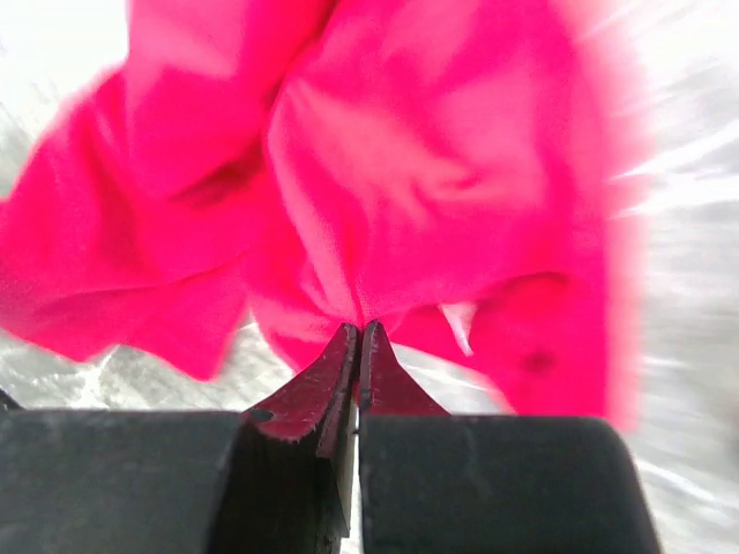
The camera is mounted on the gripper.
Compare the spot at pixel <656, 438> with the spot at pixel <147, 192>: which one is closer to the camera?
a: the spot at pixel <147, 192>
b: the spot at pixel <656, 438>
a
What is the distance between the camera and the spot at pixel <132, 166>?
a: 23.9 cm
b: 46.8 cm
a
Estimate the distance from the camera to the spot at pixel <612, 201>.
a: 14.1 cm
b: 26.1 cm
b
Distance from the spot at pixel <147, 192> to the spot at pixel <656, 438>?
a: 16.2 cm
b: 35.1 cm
b
